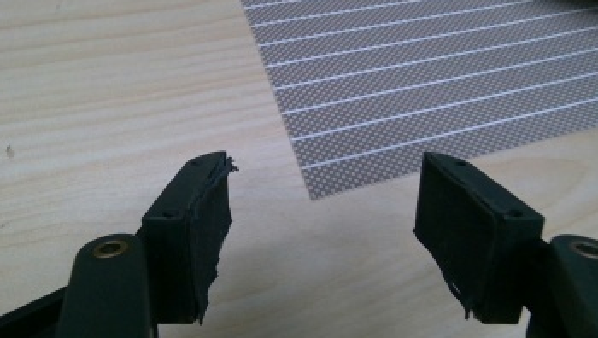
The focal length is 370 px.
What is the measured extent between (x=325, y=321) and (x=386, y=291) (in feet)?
0.072

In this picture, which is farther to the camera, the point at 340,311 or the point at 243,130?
the point at 243,130

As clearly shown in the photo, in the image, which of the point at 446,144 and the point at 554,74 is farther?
the point at 554,74

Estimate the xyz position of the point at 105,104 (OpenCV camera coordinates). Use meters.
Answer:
(-0.077, -0.026, 0.145)

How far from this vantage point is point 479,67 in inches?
6.51

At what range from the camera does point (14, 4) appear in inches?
6.63

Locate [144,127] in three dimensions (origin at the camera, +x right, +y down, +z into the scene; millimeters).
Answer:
(-60, -16, 142)

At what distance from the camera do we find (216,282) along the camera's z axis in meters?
0.117

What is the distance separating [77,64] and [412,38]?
0.148 meters

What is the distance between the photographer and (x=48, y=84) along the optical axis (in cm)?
14.8

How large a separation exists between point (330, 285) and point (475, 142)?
0.081m

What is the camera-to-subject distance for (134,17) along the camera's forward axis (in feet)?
0.552

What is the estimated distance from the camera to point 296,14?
0.175m

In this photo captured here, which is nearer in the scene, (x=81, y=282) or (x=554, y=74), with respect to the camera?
(x=81, y=282)

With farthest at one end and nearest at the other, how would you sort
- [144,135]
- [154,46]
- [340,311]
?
[154,46], [144,135], [340,311]

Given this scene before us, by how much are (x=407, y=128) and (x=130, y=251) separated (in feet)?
0.376

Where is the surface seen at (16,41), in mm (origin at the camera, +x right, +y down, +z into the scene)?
(-123, -56, 158)

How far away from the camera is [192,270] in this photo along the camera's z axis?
0.072m

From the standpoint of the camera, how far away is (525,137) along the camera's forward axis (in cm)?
14.9

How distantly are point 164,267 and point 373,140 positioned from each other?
3.78 inches

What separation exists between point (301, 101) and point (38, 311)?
112 mm

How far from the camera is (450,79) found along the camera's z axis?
0.161m

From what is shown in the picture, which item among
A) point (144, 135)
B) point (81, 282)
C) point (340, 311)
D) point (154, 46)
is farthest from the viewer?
point (154, 46)
